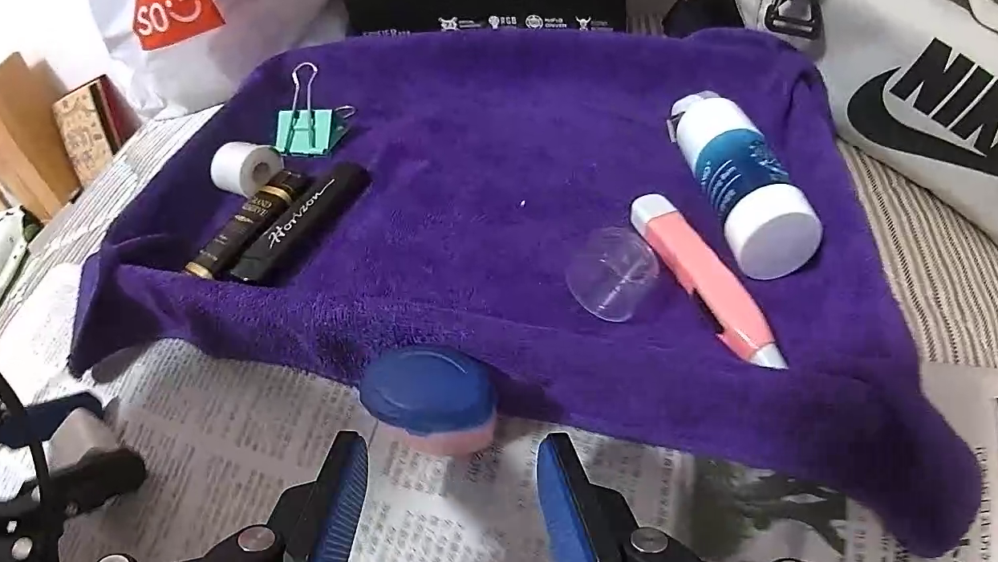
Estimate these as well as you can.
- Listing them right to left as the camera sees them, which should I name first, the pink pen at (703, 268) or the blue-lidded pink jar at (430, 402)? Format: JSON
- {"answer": "the pink pen"}
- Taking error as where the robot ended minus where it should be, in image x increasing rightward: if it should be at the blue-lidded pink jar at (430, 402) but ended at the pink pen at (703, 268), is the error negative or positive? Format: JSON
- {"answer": "positive"}
